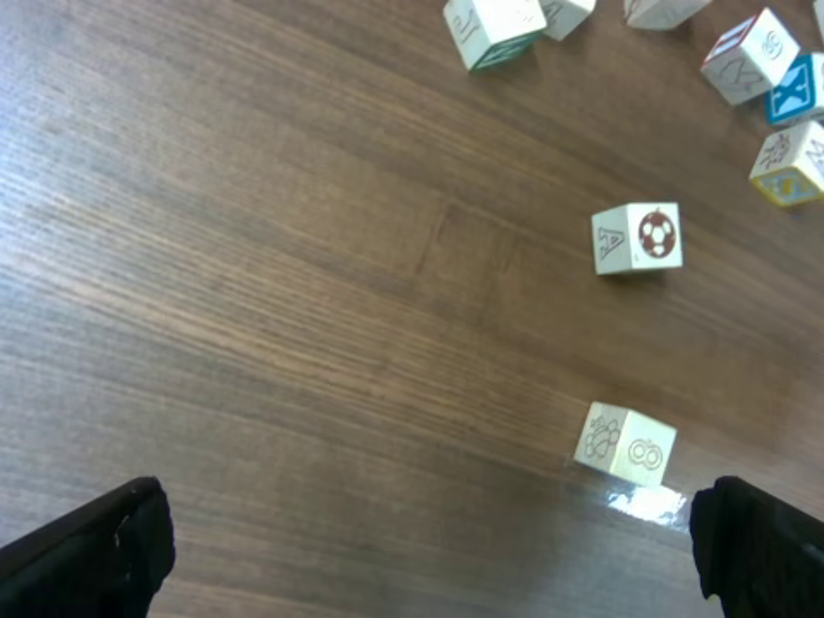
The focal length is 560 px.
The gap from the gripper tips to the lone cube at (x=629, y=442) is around 17.7 cm.
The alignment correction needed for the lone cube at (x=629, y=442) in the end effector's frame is 8.5 cm to the right and 9.0 cm down.
